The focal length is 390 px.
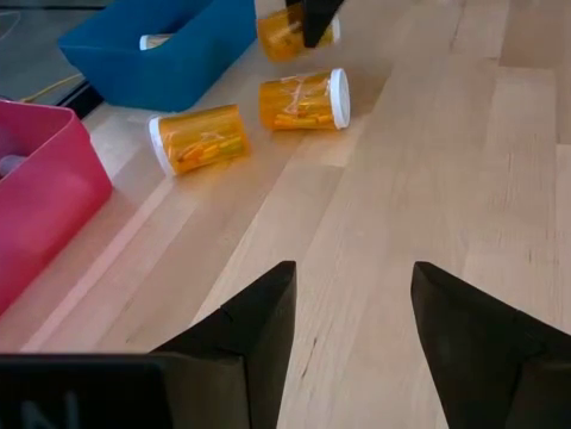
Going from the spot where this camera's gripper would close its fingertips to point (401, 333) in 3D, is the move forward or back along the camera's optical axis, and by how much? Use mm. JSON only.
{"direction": "forward", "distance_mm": 94}

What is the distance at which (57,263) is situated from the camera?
287 mm

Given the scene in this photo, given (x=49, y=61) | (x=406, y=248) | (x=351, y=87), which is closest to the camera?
(x=406, y=248)

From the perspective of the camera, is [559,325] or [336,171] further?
[336,171]

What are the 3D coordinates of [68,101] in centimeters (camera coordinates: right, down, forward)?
(-22.2, -11.6, 41.5)

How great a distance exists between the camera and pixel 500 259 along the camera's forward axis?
0.218m

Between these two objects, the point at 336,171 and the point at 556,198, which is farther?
the point at 336,171

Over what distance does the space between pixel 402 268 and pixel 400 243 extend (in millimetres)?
19

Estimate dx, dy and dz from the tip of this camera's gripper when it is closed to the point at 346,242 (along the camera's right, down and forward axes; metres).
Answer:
(0.021, -0.002, 0.141)

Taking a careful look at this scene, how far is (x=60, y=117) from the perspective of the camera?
29.9 centimetres

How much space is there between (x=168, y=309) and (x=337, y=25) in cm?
28.4

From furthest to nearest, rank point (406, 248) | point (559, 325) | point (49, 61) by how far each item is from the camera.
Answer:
point (49, 61) > point (406, 248) > point (559, 325)

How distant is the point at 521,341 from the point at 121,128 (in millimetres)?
403

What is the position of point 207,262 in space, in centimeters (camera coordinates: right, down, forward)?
(-5.1, 3.2, 26.1)

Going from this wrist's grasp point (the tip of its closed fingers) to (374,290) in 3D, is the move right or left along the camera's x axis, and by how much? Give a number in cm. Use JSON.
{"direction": "right", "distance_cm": 3.3}

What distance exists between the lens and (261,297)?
0.272 ft

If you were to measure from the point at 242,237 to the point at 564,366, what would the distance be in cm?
23.0

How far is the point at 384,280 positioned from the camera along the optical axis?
22.5 centimetres

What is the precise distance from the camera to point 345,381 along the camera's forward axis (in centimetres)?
19.2

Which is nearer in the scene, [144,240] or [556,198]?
[556,198]

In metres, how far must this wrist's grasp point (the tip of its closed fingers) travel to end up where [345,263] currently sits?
0.132

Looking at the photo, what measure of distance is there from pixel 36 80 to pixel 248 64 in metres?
2.456

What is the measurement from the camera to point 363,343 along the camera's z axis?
0.665 ft

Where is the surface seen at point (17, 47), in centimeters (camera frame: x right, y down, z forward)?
(-182.5, -114.2, 279.4)

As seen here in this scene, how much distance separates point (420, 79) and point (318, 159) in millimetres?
140

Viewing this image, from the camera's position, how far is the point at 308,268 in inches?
9.50

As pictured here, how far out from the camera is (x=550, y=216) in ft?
0.754
